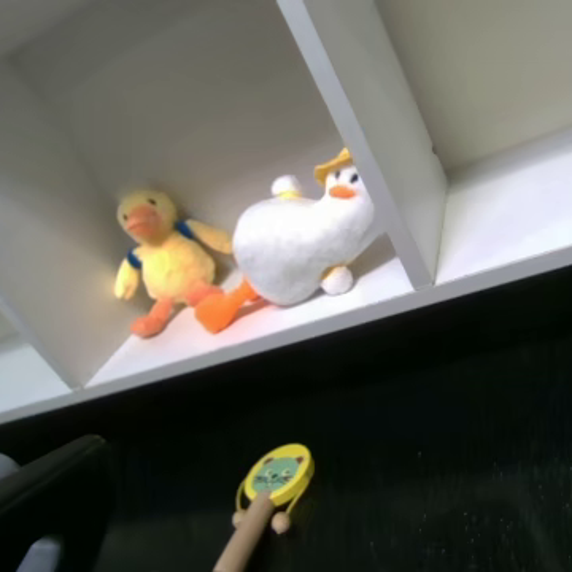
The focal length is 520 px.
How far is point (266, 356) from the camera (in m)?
0.528
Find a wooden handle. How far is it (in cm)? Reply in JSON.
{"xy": [247, 534], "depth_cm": 31.4}
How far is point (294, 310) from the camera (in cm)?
36.6
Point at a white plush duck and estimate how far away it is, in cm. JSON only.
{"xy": [299, 239], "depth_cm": 34.1}
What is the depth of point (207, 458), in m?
0.427
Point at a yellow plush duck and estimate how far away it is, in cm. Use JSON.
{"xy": [169, 256], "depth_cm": 45.7}
